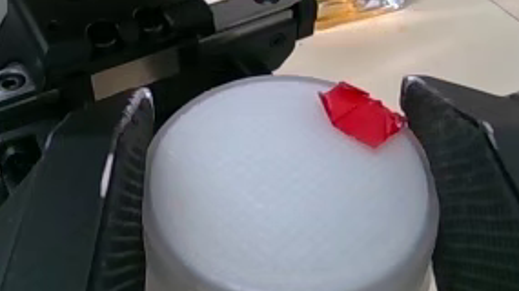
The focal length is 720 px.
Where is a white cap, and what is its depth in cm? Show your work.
Pixel: (290, 233)
Edge pixels: (146, 244), (432, 244)
Size in the image = 432 - 146 = 286 px
Physical size ~ 3.3 cm
Distance = focal length * physical size / size in the image = 720 * 3.3 / 286 = 8.3 cm
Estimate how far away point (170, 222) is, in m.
0.086
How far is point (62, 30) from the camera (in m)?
0.138
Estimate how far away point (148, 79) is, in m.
0.144
